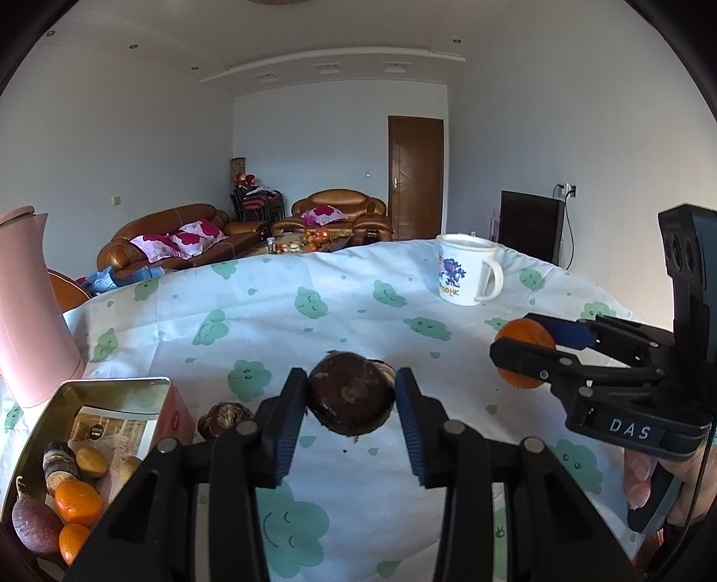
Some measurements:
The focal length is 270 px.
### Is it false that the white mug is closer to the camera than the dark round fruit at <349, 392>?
Yes

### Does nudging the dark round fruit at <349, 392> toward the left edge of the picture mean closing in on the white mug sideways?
No

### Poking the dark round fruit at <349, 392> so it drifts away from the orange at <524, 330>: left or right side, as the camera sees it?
Right

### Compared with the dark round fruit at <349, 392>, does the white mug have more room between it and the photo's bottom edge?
Yes

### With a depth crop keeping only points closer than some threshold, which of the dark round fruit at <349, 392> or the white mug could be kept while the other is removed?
The dark round fruit

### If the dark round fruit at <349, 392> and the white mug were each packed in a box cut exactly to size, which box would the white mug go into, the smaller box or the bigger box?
The bigger box

